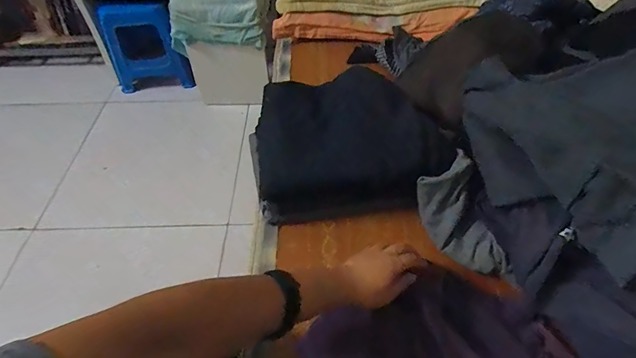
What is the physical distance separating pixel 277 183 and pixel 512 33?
67.2 cm

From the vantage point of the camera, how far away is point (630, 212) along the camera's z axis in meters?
0.500

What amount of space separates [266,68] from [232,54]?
0.133 meters

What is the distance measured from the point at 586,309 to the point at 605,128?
286 mm

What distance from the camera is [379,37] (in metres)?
1.197

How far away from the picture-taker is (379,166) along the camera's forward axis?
716mm

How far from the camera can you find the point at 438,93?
2.797 feet

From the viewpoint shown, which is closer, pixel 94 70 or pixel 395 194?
pixel 395 194

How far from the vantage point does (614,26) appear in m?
0.845

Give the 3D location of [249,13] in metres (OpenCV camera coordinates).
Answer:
(-0.228, -0.549, 1.176)

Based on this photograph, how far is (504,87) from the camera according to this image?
24.90 inches

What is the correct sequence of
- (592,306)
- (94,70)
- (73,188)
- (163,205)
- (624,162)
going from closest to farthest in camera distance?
1. (624,162)
2. (592,306)
3. (73,188)
4. (163,205)
5. (94,70)

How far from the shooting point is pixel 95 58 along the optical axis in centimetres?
170.6

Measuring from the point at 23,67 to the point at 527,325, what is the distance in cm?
228.6

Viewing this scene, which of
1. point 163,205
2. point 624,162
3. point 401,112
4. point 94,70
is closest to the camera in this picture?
point 624,162

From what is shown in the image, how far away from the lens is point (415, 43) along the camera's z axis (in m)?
1.096

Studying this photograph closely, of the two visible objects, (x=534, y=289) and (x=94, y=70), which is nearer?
(x=534, y=289)

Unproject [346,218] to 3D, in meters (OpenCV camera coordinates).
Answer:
(0.058, 0.080, 0.748)

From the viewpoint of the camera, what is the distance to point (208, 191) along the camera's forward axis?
1.501 meters

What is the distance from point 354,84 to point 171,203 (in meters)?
1.121

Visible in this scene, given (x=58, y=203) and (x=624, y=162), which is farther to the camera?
(x=58, y=203)

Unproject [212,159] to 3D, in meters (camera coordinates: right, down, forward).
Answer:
(-0.461, -0.088, 1.579)

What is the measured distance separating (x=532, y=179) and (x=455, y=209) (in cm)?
14.0
